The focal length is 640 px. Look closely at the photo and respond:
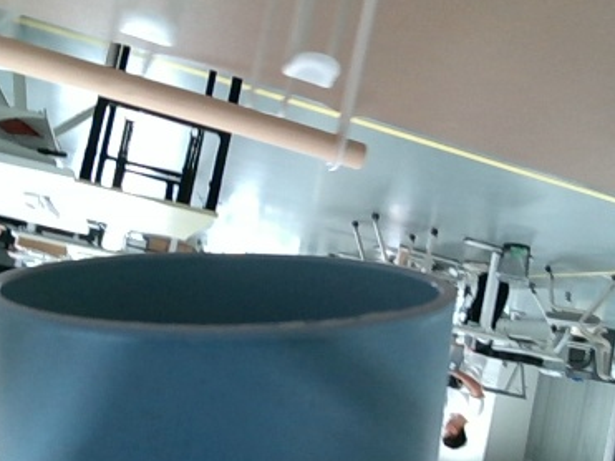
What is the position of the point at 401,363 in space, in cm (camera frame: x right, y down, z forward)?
(1.3, 1.8, 8.5)

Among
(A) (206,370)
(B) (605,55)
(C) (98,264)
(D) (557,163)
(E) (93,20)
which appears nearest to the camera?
(A) (206,370)

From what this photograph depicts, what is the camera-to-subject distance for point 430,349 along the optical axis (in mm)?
90

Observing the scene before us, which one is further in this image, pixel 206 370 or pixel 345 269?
pixel 345 269

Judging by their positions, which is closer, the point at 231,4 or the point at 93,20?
the point at 231,4

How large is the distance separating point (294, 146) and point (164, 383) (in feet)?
0.829

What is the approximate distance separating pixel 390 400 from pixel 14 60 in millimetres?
260

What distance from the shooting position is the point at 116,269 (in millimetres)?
129

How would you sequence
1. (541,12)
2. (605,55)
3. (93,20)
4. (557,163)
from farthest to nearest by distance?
(557,163)
(93,20)
(605,55)
(541,12)

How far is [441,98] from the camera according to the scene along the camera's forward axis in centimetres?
65.6

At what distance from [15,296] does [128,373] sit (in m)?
0.044

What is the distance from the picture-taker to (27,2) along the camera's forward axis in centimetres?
61.0

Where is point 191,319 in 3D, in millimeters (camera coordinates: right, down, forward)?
(-26, 20, 140)

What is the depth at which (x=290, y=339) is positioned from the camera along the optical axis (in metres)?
0.075

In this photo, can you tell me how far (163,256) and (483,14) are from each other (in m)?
0.429

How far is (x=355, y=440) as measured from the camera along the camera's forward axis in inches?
3.24

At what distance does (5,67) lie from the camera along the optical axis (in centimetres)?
28.2

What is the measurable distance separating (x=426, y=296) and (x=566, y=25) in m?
0.442

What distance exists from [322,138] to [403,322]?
243 millimetres

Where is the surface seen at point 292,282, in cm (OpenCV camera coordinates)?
(-0.3, 1.1, 13.9)

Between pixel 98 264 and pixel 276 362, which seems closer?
pixel 276 362

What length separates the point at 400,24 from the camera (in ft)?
1.738

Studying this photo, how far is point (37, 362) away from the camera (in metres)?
0.079
